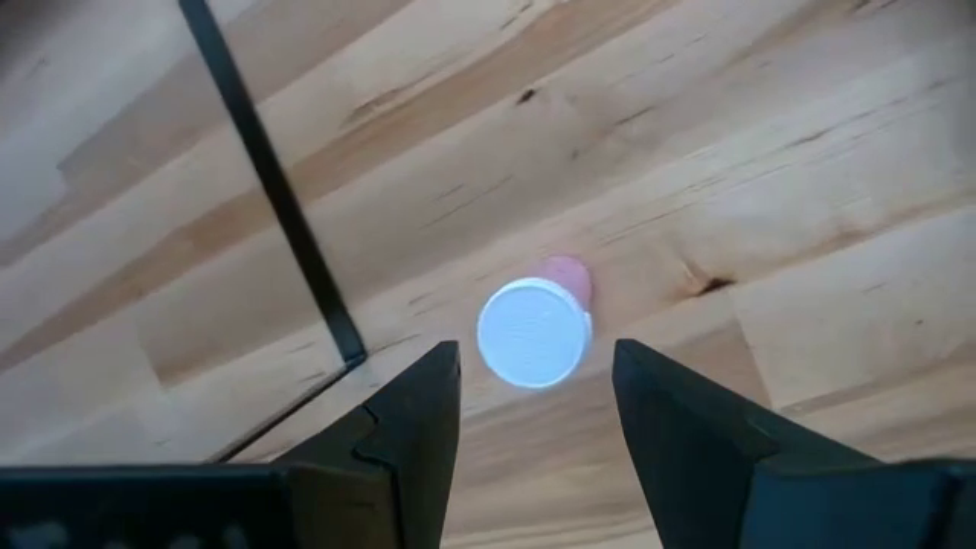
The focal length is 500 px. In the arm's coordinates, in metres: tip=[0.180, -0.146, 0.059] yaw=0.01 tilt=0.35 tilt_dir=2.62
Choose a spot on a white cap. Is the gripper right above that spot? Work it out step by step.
White cap: pixel (532, 331)
Spot straight below the gripper: (555, 344)
Gap right in the image ≈ -0.005 m
Gap up in the image ≈ 0.002 m
Image right, in the arm's axes = (cos(yaw), sin(yaw)) = (cos(0.01), sin(0.01)) = (1.000, 0.010)
Image up, in the arm's axes = (-sin(yaw), cos(yaw)) = (-0.010, 1.000)
Move = gap right * image right + gap up * image up = -0.005 * (1.000, 0.010) + 0.002 * (-0.010, 1.000) = (-0.005, 0.002) m
Goal = tip + move = (0.180, -0.146) + (-0.005, 0.002) = (0.175, -0.144) m
Length of the move = sqrt((-0.005)^2 + 0.002^2) = 0.005 m
Lined up (within 0.02 m)? 0.005 < 0.02, so yes
